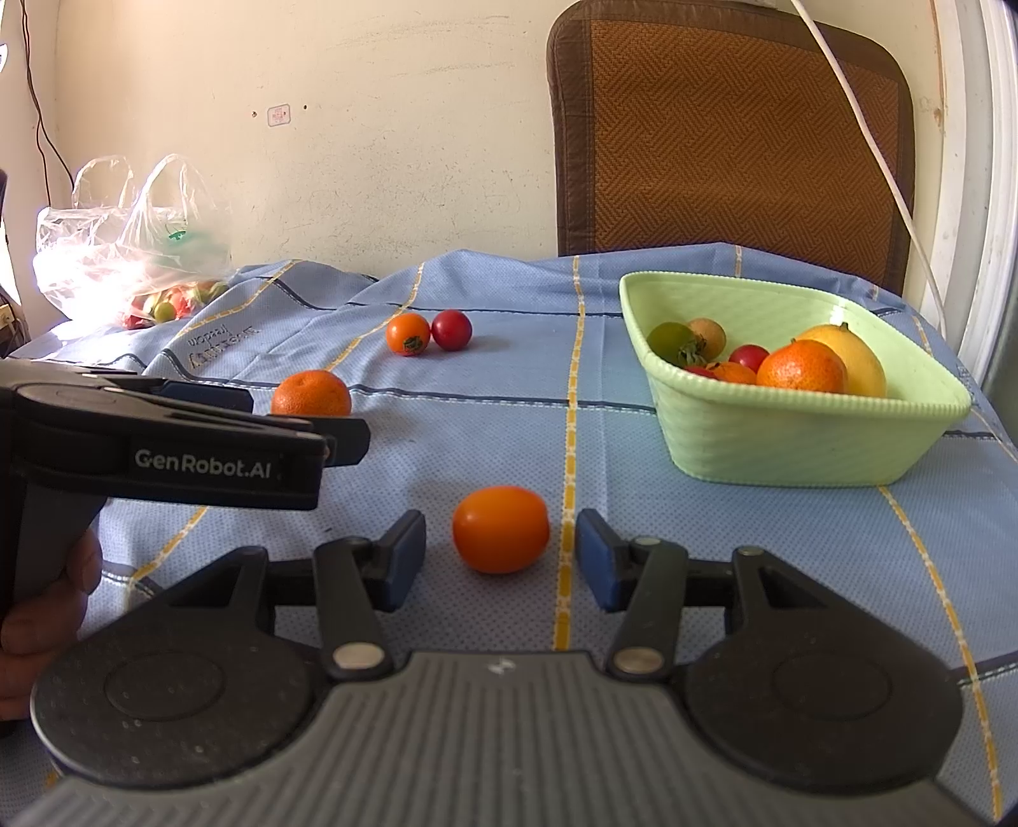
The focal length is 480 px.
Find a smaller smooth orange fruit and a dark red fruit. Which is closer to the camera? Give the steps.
Smaller smooth orange fruit: at (312, 392), depth ~ 20.5 cm
Dark red fruit: at (450, 328), depth ~ 30.3 cm
Depths: 20.5 < 30.3
Closer: smaller smooth orange fruit
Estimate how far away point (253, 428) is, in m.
0.12
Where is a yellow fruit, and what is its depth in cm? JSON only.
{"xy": [867, 380], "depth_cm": 16.1}
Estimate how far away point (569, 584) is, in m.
0.14
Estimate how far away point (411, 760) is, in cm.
3.9
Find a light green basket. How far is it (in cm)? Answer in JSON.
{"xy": [747, 434], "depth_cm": 15.8}
